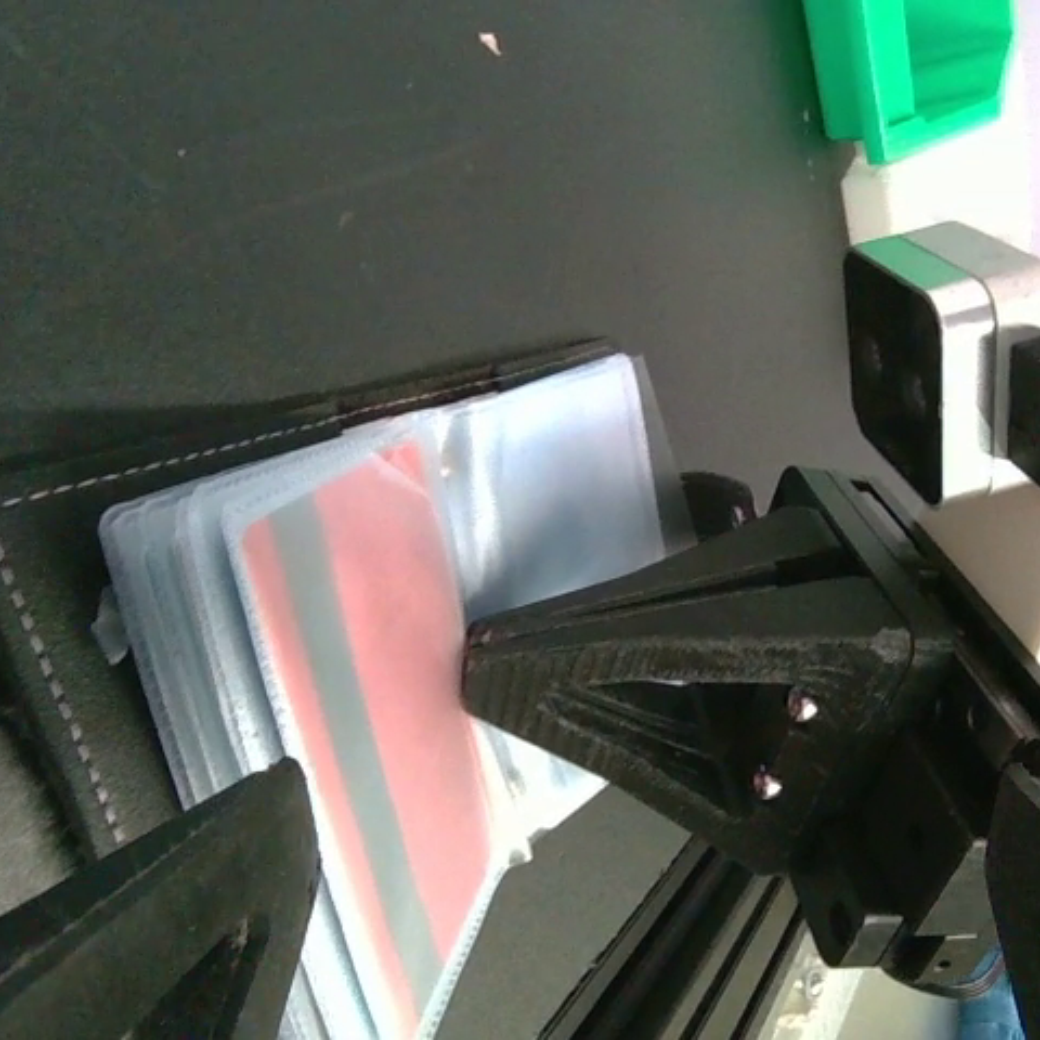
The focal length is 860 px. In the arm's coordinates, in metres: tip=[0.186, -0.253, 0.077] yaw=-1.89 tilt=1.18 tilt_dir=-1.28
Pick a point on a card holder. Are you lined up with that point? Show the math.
Card holder: pixel (27, 514)
Where the gripper would land if lowered straight down: (235, 766)
Gap right in the picture: about -0.032 m
Gap up in the picture: about 0.035 m
Picture right, in the arm's axes = (cos(yaw), sin(yaw)) = (cos(-1.89), sin(-1.89)) = (-0.314, -0.949)
Picture up, in the arm's axes = (-sin(yaw), cos(yaw)) = (0.949, -0.314)
Move = gap right * picture right + gap up * picture up = -0.032 * (-0.314, -0.949) + 0.035 * (0.949, -0.314) = (0.043, 0.019) m
New position = tip + move = (0.186, -0.253) + (0.043, 0.019) = (0.229, -0.234) m
Distance to move = sqrt(0.043^2 + 0.019^2) = 0.047 m
Lined up (within 0.02 m)? 0.047 >= 0.02, so no
